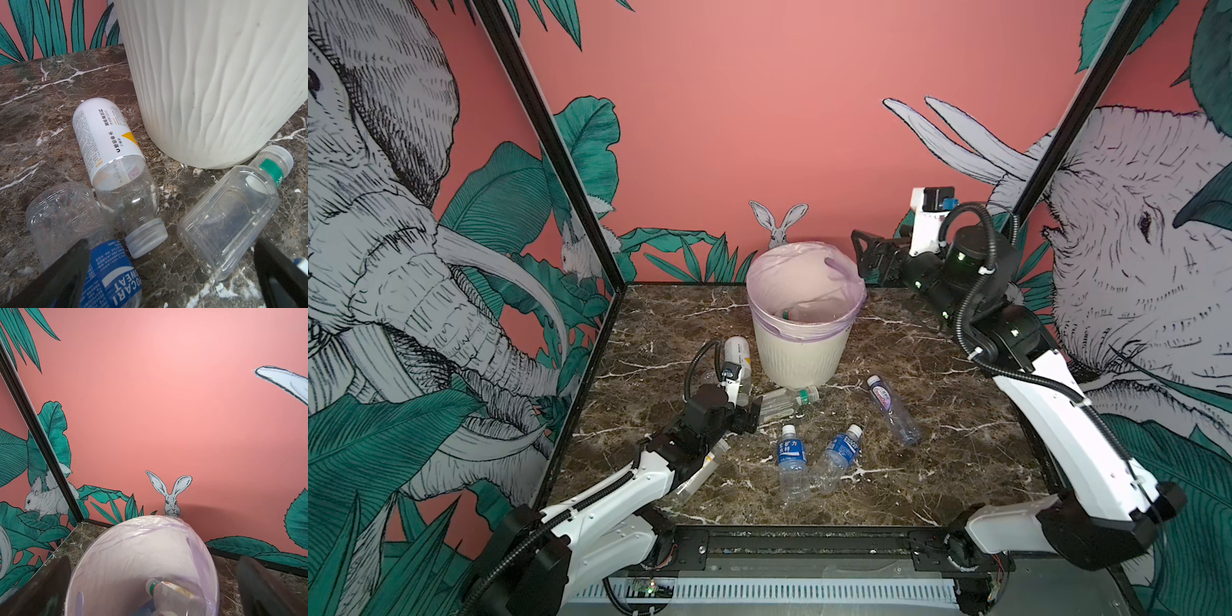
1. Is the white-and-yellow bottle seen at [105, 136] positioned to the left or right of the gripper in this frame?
left
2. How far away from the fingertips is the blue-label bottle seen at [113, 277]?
74 mm
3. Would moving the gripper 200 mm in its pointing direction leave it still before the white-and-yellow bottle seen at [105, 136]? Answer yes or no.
no
